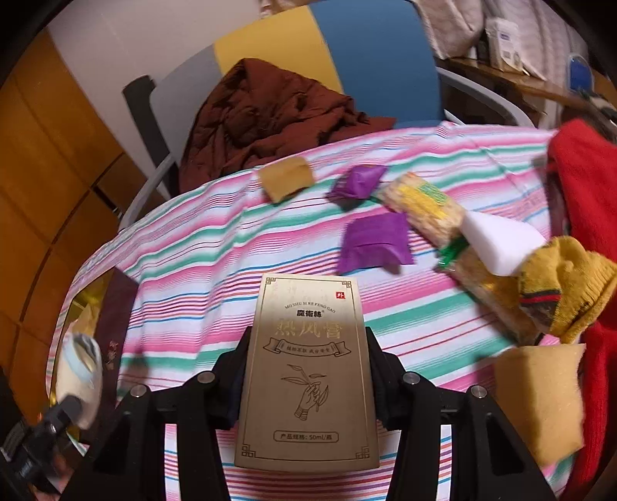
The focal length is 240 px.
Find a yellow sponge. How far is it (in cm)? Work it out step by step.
Position in the image: (285, 179)
Edges: (262, 189), (310, 165)
Size in the image = √((310 − 262)² + (189 − 165)²) = 54 px
Physical size ≈ 6.2 cm
Distance from the camera = focal length × physical size ÷ size in the image = 240 × 6.2 ÷ 54 = 27.6 cm
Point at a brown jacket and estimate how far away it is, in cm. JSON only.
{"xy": [270, 115], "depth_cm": 60.7}
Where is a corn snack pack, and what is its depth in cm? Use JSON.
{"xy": [424, 208], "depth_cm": 19.2}
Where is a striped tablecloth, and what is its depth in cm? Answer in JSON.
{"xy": [200, 246], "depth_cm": 29.5}
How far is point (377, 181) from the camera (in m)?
0.226
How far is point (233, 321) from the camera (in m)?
0.205
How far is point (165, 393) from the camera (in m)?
0.066
